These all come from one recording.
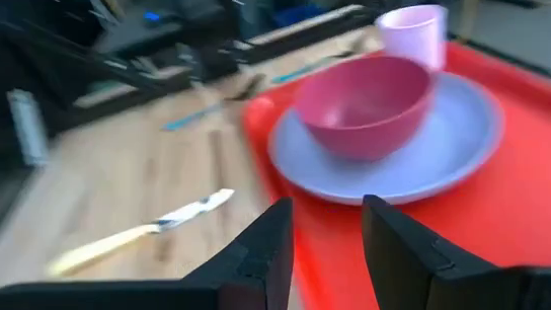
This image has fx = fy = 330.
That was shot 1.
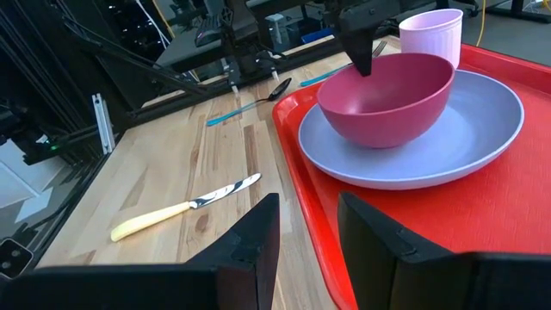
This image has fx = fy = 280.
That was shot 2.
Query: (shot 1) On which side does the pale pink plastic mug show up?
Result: right
